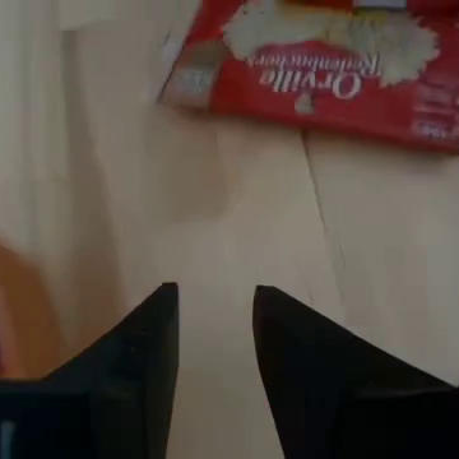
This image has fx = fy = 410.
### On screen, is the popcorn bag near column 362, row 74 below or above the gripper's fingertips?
above

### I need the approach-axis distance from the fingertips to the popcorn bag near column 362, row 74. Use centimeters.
15.1

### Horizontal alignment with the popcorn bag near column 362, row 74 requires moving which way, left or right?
right

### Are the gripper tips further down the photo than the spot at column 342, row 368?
no

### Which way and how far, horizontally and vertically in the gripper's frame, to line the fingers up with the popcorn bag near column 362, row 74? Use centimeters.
right by 8.9, up by 6.1

